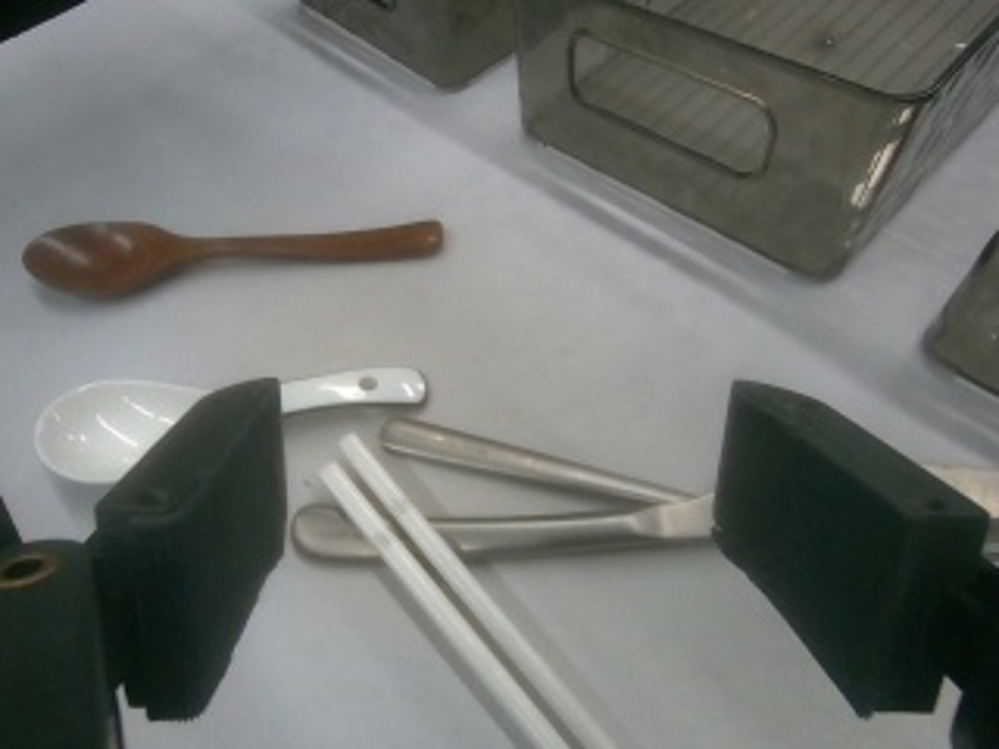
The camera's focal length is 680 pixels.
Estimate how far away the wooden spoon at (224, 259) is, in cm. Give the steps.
True size: about 16.7 cm
Opposite edges: (23, 259), (410, 259)
Size in the image = 410 - 23 = 387 px
Depth = focal length * true size / size in the image = 680 * 16.7 / 387 = 29.3 cm
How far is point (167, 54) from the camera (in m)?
0.397
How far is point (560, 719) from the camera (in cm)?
18.2
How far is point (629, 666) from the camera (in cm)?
18.5
